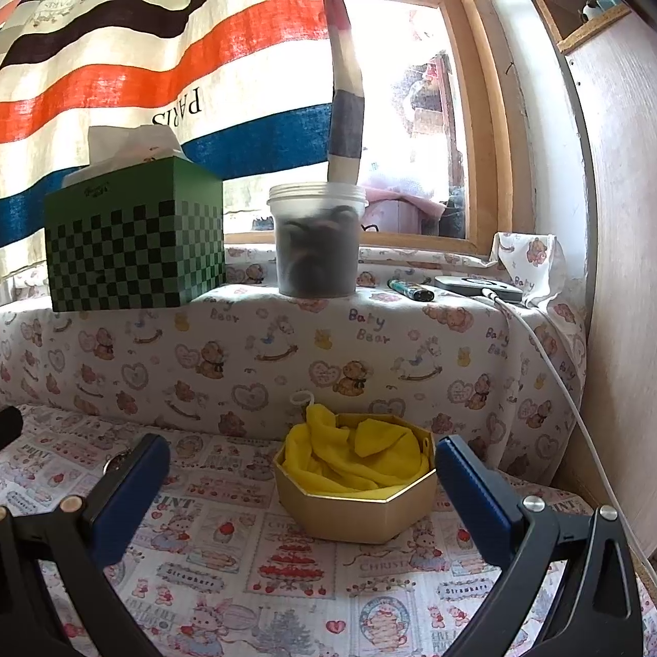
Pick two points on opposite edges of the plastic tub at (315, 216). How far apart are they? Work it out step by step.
Physical size ≈ 7.6 cm
Opposite edges: (275, 241), (358, 239)
Apparent size = √((358 - 275)² + (241 - 239)²) = 83 px
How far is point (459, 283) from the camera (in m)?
0.29
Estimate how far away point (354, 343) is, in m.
0.27
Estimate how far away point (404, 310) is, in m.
0.26
